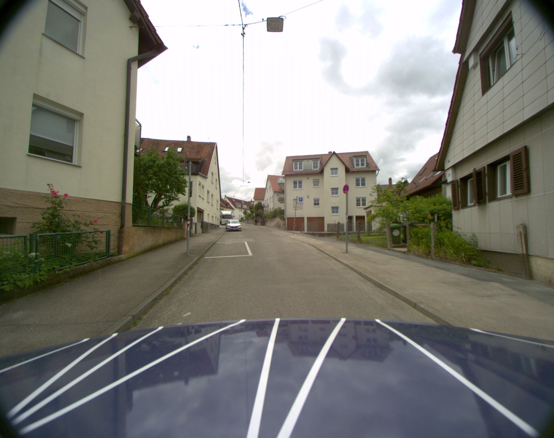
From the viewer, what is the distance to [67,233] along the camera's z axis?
168 inches

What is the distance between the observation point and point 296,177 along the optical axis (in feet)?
93.1

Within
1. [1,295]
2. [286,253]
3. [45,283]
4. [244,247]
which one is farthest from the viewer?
[244,247]

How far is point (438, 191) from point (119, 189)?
88.5ft

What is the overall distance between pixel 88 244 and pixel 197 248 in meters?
5.29

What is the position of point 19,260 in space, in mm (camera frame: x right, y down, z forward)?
(-4847, 739, 3648)

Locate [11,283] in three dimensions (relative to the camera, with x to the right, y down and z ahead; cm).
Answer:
(-438, 102, 319)

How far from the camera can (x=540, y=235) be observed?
3.95m

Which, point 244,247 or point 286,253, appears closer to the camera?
point 286,253

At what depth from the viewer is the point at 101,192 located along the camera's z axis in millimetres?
5615

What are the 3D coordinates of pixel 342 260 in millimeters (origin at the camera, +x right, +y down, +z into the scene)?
(2580, 1598, 7856)

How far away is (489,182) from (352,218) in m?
22.7

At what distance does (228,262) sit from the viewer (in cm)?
750

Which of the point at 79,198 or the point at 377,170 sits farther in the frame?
the point at 377,170

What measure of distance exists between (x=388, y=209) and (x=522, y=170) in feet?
17.0

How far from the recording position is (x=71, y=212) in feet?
16.6

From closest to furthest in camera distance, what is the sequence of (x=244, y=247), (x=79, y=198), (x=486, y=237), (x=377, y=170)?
(x=79, y=198) → (x=486, y=237) → (x=244, y=247) → (x=377, y=170)

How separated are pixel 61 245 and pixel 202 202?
1669cm

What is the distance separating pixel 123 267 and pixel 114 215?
1.58 meters

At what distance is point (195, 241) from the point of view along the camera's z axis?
1347cm

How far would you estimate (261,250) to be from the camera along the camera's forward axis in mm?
10213

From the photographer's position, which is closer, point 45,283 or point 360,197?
point 45,283

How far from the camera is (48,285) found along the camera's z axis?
12.1 ft
